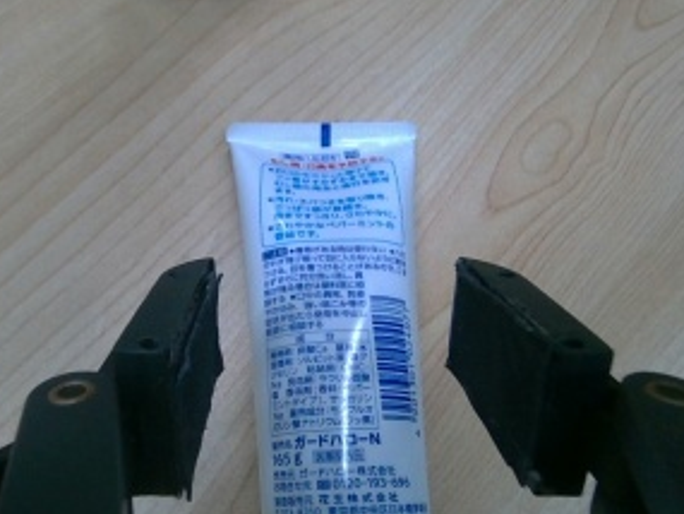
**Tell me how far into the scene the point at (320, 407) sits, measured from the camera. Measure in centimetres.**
12.2

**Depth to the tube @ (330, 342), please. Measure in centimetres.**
13.0

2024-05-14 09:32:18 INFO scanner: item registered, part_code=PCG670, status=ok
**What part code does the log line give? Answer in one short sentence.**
The part code is PCG670.

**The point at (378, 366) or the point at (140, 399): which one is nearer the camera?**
point at (140, 399)

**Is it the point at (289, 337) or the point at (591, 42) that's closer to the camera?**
point at (289, 337)

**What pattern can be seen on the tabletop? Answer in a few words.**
Light wood grain

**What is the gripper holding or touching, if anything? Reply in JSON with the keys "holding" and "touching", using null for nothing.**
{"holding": null, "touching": null}

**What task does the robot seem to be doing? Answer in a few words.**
Reaching to grasp a tube

